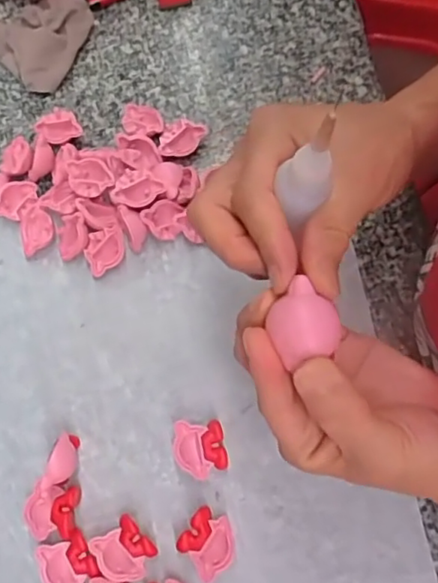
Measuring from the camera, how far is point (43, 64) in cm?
43.9

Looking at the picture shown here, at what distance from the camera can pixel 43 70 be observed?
1.438 feet

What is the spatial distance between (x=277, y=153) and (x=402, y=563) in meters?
0.274

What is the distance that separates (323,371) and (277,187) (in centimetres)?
7.6

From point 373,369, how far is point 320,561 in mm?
161

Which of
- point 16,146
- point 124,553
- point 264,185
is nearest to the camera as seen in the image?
point 264,185

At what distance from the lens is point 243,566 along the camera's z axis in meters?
0.366

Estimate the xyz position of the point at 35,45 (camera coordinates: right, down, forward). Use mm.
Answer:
(-152, -203, 445)

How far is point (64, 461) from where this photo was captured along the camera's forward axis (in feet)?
1.186

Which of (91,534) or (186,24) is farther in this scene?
(186,24)

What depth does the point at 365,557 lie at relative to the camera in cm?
36.5

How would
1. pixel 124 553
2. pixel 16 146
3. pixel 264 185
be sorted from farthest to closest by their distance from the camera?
1. pixel 16 146
2. pixel 124 553
3. pixel 264 185

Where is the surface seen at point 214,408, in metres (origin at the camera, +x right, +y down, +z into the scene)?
(-0.004, 0.079, 0.389)

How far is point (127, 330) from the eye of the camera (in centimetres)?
39.9

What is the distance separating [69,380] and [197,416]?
94 millimetres

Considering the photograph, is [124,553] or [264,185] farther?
[124,553]

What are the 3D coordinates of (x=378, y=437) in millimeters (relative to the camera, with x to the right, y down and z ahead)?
(60, 56, 223)

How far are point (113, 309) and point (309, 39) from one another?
26.7cm

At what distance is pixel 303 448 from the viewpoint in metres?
0.255

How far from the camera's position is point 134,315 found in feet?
1.317

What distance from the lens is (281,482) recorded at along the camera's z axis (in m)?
0.377

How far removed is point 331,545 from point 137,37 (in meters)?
0.407
